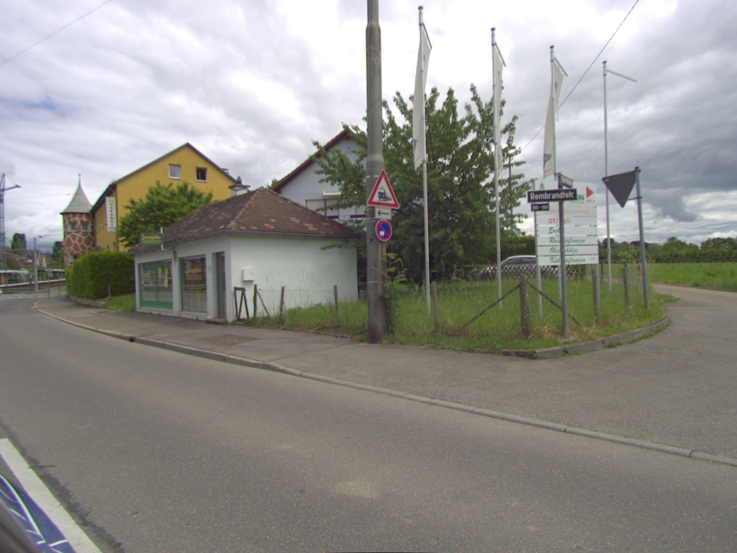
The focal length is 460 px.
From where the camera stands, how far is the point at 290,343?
9447 millimetres

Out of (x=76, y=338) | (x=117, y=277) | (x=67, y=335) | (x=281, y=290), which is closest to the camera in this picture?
(x=281, y=290)

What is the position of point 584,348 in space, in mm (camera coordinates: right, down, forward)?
(3412, 1101, 7135)

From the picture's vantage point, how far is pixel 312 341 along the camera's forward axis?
31.9 feet

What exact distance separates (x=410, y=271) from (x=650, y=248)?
12.4 meters

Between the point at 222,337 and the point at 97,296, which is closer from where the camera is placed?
the point at 222,337

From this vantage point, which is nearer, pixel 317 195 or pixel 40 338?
pixel 40 338

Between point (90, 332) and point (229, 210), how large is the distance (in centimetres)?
589

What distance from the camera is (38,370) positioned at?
8.30 meters

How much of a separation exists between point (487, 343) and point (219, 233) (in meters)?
8.81

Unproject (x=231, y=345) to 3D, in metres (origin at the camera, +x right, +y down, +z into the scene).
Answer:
(-2.83, 1.39, 9.63)

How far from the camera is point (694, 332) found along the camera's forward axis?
8.18m

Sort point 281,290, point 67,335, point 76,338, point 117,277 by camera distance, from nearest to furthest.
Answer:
point 281,290
point 76,338
point 67,335
point 117,277

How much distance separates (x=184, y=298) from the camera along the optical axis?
17.0 m

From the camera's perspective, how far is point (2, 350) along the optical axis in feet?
36.2

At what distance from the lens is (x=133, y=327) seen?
14.9 m

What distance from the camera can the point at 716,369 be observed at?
5762 millimetres

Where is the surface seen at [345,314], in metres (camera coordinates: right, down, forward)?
(-0.50, 0.83, 10.35)

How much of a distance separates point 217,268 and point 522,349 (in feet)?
34.4

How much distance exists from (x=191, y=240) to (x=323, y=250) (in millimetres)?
4223

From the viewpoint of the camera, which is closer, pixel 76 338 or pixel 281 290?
pixel 281 290

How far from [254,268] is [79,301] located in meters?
24.3

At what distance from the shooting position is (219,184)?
38807 millimetres
